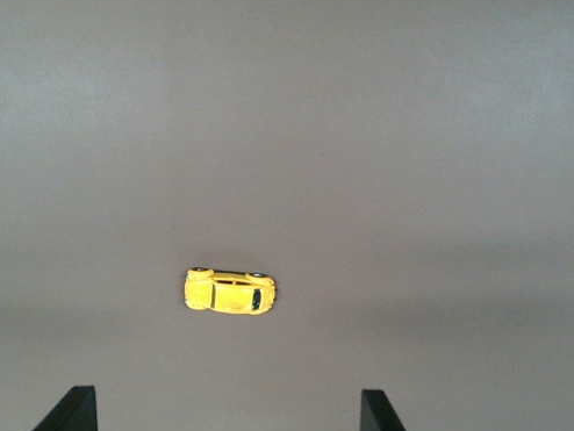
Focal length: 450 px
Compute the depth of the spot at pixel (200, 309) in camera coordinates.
~52.1 centimetres
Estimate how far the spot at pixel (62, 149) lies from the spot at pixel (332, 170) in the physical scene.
~31.2 centimetres
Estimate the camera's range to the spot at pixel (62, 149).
~50.6 centimetres
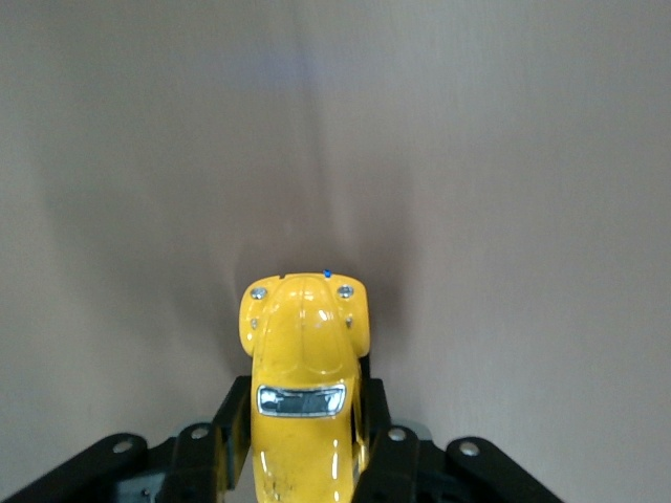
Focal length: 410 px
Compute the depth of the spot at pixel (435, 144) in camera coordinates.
~14.2 centimetres
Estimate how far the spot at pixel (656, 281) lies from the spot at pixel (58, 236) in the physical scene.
~22.5 centimetres
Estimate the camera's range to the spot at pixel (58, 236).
~15.6 centimetres
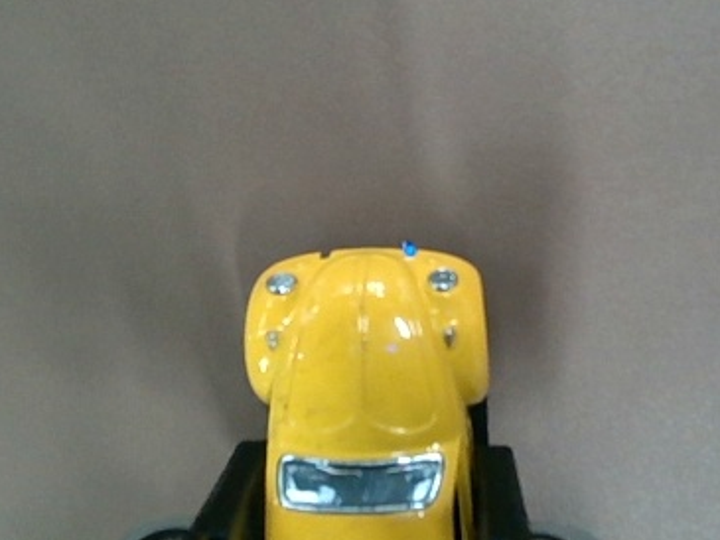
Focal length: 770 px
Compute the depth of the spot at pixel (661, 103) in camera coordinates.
~14.2 centimetres
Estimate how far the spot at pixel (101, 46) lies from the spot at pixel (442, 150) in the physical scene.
~7.2 centimetres
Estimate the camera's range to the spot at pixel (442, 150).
~15.1 centimetres
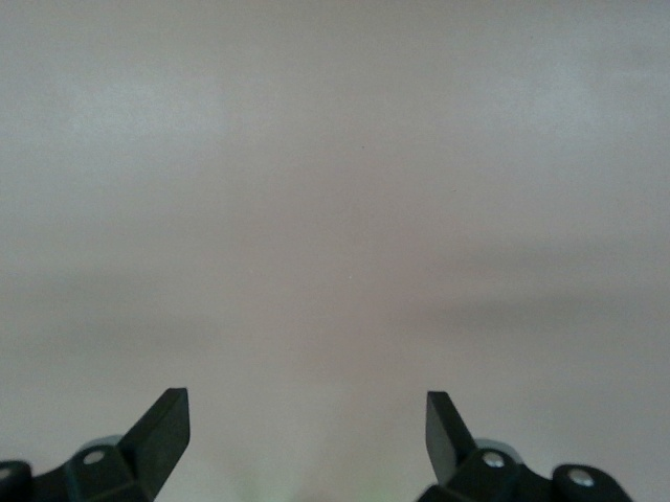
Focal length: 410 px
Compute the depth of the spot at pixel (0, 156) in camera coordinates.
~51.6 centimetres
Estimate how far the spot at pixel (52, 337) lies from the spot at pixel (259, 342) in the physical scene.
~29.5 centimetres
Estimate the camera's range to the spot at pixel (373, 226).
~52.7 centimetres
